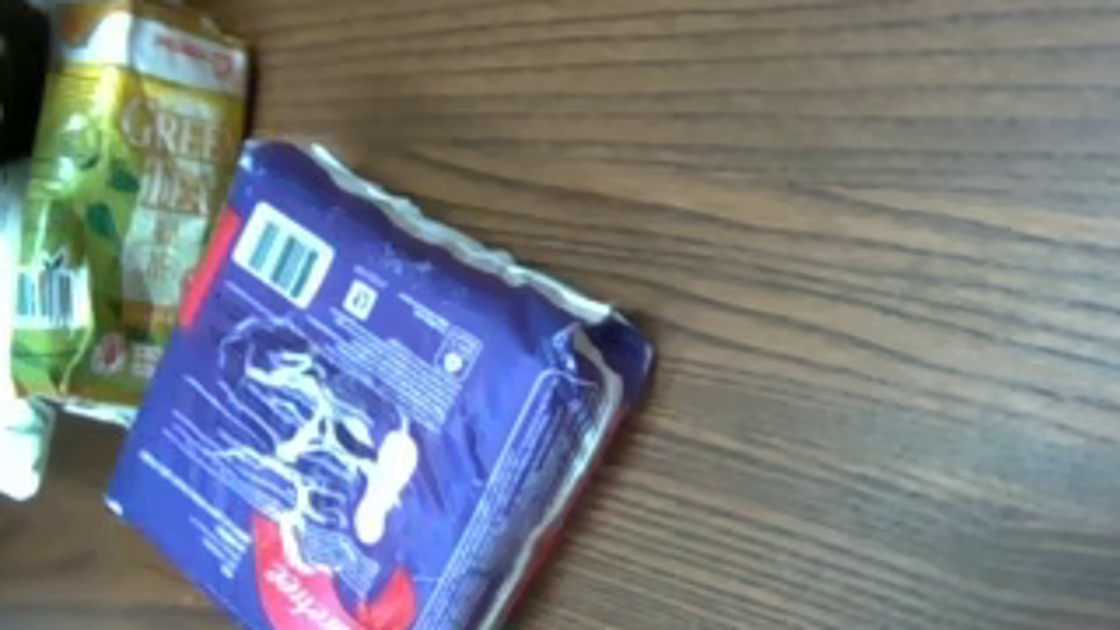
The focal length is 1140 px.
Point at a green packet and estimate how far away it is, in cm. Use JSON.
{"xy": [138, 134], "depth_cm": 36.6}
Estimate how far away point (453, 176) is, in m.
0.361
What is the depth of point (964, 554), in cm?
28.1
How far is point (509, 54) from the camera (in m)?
0.353
